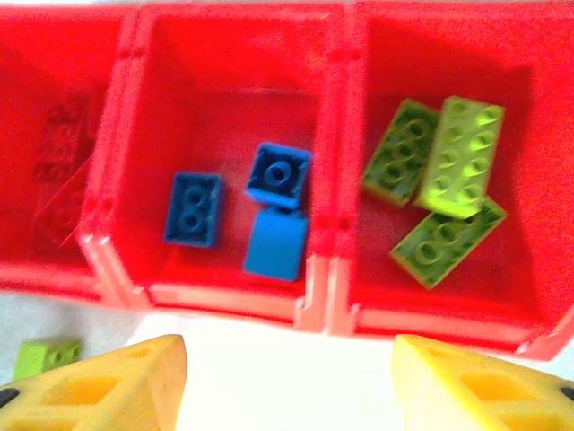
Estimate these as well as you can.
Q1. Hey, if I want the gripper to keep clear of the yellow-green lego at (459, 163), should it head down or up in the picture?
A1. down

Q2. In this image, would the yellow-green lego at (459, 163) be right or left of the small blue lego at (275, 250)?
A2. right

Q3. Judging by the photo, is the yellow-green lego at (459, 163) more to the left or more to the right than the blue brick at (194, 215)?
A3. right

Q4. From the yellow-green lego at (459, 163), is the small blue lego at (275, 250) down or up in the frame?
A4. down

